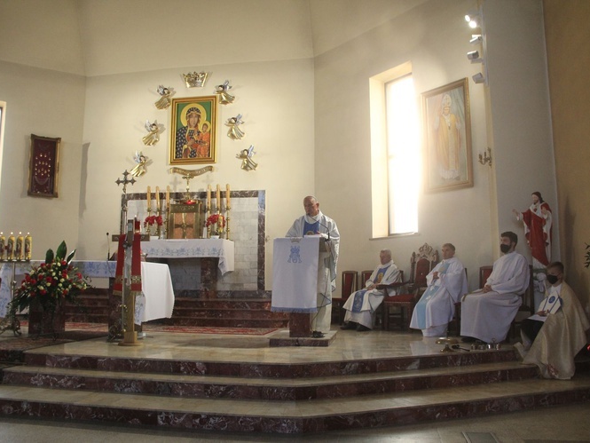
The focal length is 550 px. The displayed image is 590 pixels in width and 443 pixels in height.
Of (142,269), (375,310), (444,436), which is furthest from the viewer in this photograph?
(375,310)

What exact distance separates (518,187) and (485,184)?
0.70 meters

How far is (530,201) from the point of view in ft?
24.8

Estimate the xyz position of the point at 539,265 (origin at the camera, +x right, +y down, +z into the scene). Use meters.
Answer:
(3.21, 0.57, 7.12)

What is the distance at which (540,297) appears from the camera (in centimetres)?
717

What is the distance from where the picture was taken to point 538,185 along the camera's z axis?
297 inches

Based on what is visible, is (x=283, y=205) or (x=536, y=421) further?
(x=283, y=205)

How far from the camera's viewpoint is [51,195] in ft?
38.5

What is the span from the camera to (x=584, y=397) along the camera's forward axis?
516 centimetres

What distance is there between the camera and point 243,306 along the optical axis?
382 inches

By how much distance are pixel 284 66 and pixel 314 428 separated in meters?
9.16

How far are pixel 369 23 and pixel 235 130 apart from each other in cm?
356

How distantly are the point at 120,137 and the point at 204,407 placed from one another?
9183mm

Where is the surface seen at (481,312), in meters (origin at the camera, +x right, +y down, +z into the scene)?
(2.29, 1.11, 6.68)

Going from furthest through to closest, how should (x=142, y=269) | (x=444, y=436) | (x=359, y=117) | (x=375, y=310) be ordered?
(x=359, y=117) > (x=375, y=310) > (x=142, y=269) > (x=444, y=436)

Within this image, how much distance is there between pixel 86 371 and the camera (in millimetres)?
5356

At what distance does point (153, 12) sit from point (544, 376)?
10560mm

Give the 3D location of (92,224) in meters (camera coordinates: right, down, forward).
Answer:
(-4.48, 0.06, 12.10)

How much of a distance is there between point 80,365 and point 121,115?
8076 millimetres

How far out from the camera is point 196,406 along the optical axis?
448 centimetres

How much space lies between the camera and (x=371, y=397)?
4814mm

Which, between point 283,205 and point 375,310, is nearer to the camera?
point 375,310

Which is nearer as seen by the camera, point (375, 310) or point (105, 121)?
point (375, 310)
